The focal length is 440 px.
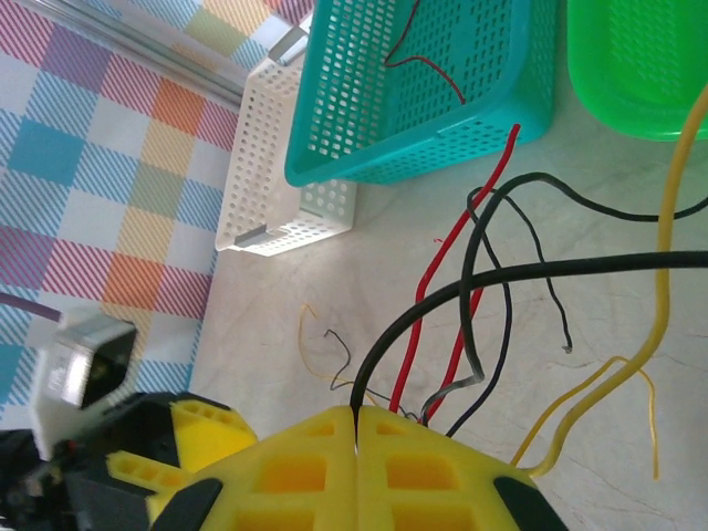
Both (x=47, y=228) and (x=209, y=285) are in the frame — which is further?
(x=209, y=285)

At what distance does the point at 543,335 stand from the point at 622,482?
0.319 feet

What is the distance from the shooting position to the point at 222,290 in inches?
29.52

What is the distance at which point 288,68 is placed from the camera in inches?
25.16

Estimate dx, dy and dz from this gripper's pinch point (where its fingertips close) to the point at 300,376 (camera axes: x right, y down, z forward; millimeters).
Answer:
(-59, 95, 423)

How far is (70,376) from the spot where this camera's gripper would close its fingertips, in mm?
202

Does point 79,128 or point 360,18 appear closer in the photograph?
point 360,18

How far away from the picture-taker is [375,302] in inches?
17.60

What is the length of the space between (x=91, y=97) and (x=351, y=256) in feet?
1.91

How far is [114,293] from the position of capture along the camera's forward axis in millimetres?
745

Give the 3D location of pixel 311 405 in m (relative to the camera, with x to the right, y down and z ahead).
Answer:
(-0.042, 0.155, 0.485)

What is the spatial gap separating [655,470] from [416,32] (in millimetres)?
471

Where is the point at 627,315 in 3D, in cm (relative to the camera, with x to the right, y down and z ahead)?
(17.3, 3.0, 26.8)

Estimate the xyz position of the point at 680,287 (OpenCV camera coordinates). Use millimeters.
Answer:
(193, 12, 251)

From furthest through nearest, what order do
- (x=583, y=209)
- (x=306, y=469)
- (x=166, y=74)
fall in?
1. (x=166, y=74)
2. (x=583, y=209)
3. (x=306, y=469)

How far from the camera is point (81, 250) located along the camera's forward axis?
0.72 meters

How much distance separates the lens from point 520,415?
0.997ft

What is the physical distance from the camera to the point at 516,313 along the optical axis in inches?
12.81

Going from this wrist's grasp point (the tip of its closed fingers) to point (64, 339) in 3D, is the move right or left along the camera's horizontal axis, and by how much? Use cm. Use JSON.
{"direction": "left", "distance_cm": 15.1}

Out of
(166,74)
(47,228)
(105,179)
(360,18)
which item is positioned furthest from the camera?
(166,74)

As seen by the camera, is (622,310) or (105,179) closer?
(622,310)

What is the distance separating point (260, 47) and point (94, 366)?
0.69 meters

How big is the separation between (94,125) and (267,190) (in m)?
0.35

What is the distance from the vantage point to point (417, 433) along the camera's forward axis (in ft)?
0.25

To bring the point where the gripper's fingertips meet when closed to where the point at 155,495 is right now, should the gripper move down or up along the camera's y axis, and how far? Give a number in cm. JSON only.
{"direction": "down", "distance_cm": 7.5}

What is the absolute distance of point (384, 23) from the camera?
0.52 metres

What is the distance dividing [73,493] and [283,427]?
32.1 cm
